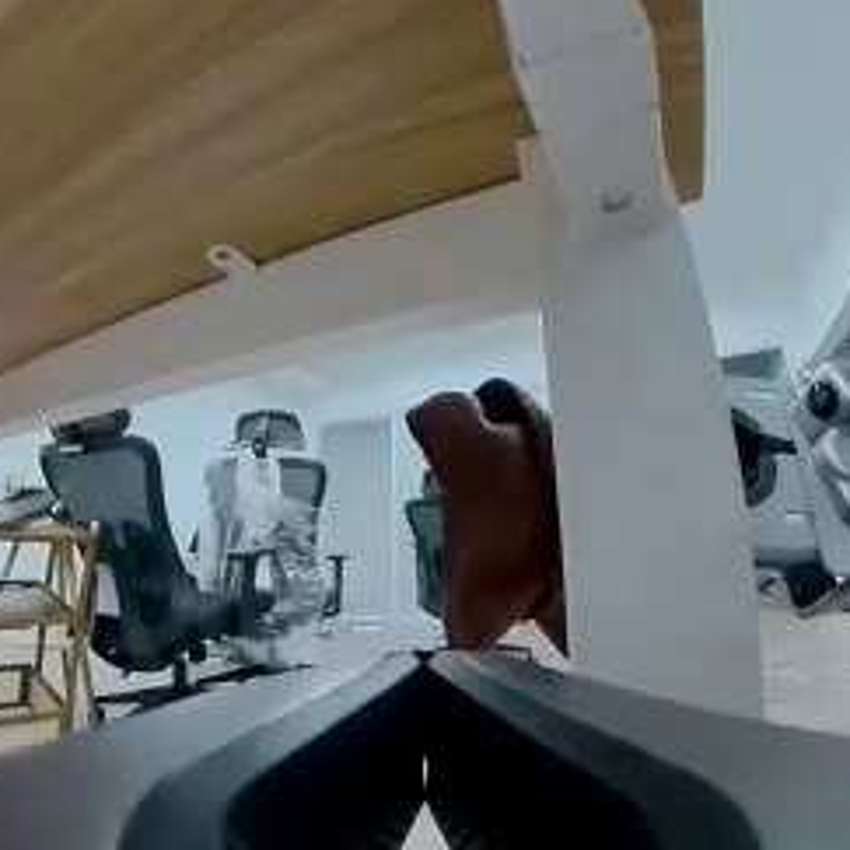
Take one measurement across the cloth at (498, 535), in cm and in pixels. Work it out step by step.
Actual span: about 8.9 cm
Endpoints: (473, 396), (515, 623)
Apparent span = sqrt((515 - 473)^2 + (623 - 396)^2) = 231 px
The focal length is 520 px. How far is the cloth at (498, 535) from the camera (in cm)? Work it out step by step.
Depth = focal length * actual span / apparent span = 520 * 8.9 / 231 = 20.0 cm
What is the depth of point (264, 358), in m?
0.243
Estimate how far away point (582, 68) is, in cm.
10.1
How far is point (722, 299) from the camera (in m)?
4.647
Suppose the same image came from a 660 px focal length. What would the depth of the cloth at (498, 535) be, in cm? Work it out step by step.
Depth = focal length * actual span / apparent span = 660 * 8.9 / 231 = 25.4 cm
